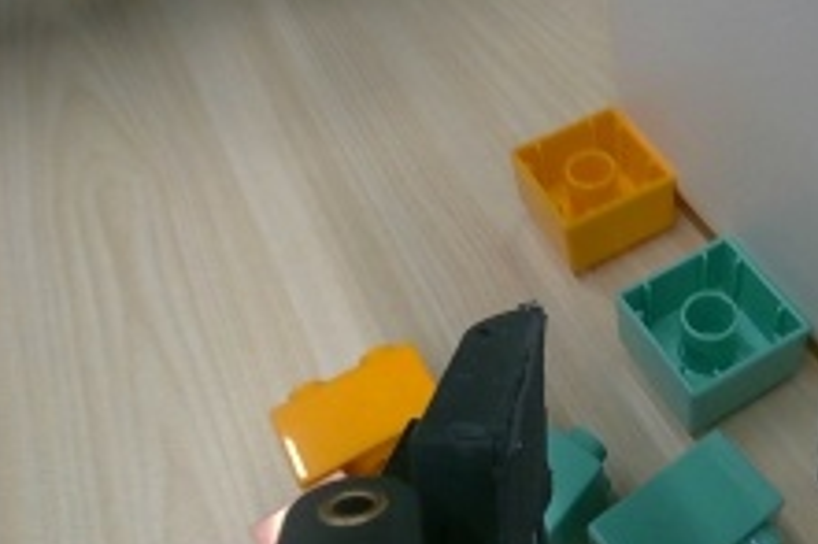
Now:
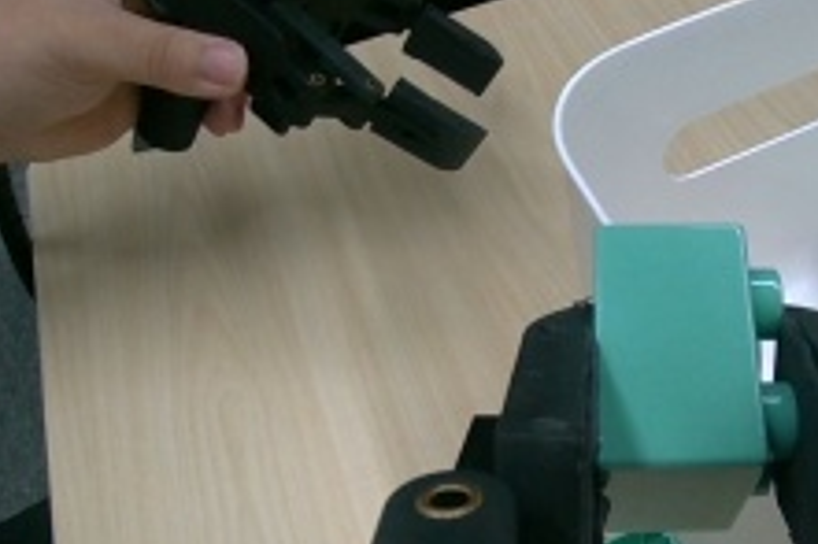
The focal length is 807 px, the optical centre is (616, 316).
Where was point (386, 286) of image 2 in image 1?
[322, 49]
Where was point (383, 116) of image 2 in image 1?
out of view
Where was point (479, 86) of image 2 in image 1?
out of view
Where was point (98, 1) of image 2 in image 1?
out of view
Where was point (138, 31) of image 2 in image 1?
out of view
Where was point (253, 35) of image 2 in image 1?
out of view
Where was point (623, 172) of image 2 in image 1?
out of view
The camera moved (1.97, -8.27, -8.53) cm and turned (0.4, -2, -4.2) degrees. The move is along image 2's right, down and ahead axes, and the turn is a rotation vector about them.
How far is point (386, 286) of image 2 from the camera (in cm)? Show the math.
Same point in image 1: (322, 49)
Lens distortion: small
Corrected for the turn = (322, 49) rotated by (-0.4, 2, 4.2) degrees = (374, 39)
Shift in y = 39 − 286 = -247 px
Pixels from centre = 39 − 316 = -277 px
Depth = (focal length × move down − pixels from centre × move ahead) ÷ shift = (807 × (-8.27) − (-277) × (-8.53)) ÷ (-247) = (-6673.89 − 2362.81) ÷ (-247) = -9036.7 ÷ (-247) = 36.6 cm
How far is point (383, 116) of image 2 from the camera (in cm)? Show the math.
Same point in image 1: out of view, so can't triangulate
Depth by eye ≈ 29.9 cm
